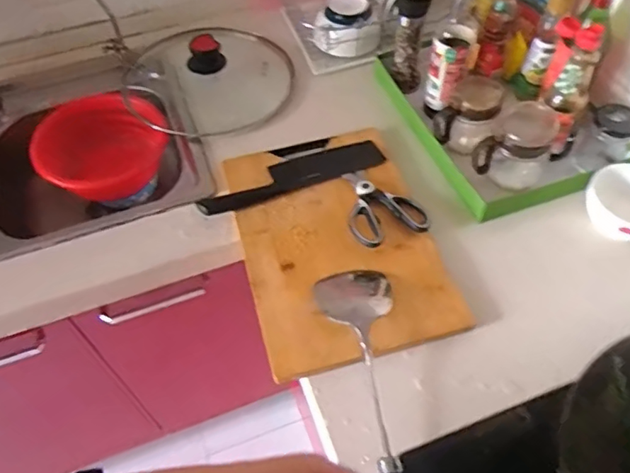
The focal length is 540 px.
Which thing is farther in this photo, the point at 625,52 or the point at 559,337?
the point at 625,52

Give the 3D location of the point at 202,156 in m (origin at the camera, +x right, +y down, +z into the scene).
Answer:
(-0.187, -0.132, 0.885)

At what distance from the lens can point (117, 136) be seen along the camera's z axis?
3.393ft

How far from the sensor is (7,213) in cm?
109.1

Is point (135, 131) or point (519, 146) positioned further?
point (135, 131)

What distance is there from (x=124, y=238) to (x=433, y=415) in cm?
50.2

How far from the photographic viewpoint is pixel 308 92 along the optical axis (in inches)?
38.65

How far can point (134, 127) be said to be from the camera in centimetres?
103.9

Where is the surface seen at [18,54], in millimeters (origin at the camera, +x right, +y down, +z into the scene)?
(-589, -362, 1065)

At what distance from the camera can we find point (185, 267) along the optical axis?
2.588 ft

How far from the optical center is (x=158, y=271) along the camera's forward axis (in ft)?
2.556

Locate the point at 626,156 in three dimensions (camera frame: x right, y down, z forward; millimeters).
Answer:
(467, -120, 803)

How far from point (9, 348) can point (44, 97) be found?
52.4 cm

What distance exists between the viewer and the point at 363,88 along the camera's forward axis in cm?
98.3

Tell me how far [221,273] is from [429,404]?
0.651 m

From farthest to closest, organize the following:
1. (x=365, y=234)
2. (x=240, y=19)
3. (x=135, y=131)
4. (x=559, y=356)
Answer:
(x=240, y=19) > (x=135, y=131) > (x=365, y=234) > (x=559, y=356)

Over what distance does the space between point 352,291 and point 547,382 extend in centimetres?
26.4

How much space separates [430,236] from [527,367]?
0.213 metres

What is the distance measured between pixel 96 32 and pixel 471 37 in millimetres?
753

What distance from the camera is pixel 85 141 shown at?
3.265 ft

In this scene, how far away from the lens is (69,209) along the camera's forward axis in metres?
1.084

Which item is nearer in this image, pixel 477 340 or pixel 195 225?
pixel 477 340

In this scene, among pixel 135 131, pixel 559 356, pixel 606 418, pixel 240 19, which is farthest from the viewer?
pixel 240 19
